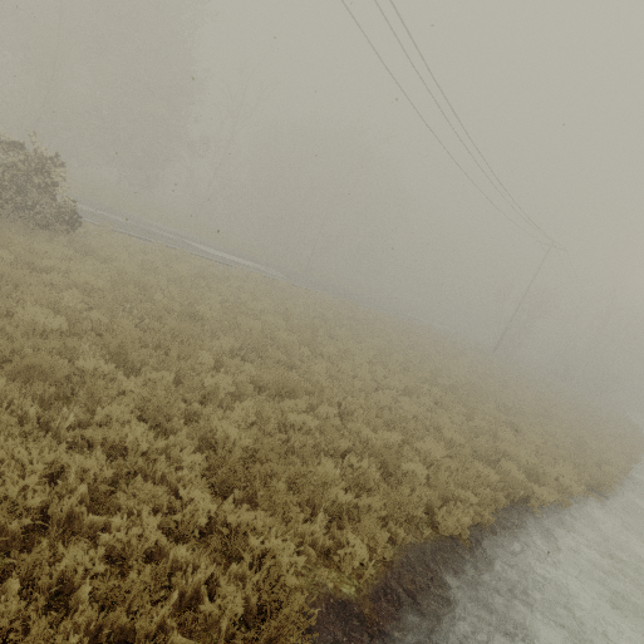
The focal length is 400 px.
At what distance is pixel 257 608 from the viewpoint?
4027 millimetres

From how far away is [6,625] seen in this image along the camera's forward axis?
2.89 meters

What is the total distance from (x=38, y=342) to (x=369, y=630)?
675cm

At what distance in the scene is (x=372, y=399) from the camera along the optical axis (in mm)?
10610

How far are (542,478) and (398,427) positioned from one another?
436 centimetres

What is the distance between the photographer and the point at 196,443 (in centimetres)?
592

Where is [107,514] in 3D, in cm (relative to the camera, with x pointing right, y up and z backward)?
(-239, -217, -458)

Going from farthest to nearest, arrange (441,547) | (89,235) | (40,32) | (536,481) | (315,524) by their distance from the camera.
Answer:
(40,32), (89,235), (536,481), (441,547), (315,524)

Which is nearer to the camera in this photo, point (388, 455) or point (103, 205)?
point (388, 455)

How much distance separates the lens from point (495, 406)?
17142mm

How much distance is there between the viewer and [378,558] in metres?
5.16

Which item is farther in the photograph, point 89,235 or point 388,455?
point 89,235

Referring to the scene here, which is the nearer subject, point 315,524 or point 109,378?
point 315,524

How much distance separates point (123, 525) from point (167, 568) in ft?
2.22

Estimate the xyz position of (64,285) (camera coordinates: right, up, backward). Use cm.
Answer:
(-605, 81, -1012)

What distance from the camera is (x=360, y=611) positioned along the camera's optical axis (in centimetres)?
451

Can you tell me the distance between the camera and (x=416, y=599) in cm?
501

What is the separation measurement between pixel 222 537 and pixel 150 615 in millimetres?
1355

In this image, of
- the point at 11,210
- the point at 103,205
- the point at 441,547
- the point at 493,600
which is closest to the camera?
the point at 493,600
